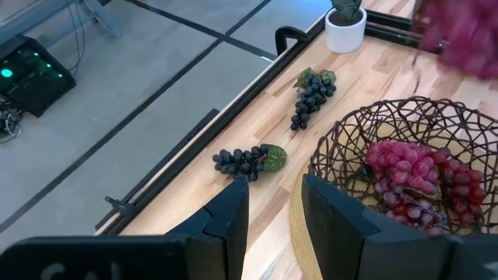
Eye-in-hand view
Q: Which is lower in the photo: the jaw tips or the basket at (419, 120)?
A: The jaw tips.
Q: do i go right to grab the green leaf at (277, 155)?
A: Yes.
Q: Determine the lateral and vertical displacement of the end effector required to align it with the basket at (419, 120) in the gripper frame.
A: Right by 26.8 centimetres / down by 5.2 centimetres.
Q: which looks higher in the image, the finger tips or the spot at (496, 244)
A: The finger tips.
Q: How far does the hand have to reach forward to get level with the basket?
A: 30.8 centimetres.
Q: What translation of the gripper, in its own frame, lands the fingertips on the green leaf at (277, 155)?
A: Right by 3.8 centimetres / down by 13.2 centimetres / forward by 35.0 centimetres.
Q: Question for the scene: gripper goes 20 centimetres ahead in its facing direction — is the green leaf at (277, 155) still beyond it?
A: Yes.
